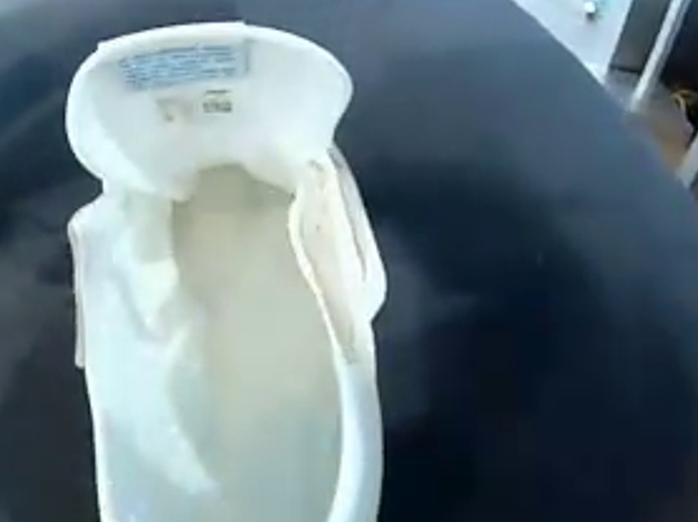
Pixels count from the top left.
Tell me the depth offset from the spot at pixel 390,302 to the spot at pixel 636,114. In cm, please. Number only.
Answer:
145.3
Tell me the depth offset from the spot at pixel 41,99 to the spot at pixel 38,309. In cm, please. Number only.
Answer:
-12.6
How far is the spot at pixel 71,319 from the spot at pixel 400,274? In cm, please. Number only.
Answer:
17.4
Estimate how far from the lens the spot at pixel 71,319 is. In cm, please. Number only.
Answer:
25.0
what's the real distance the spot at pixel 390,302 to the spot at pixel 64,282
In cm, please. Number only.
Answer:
17.8
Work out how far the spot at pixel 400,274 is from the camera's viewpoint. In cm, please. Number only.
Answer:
27.9
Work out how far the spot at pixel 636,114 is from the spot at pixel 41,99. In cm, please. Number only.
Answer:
192.5
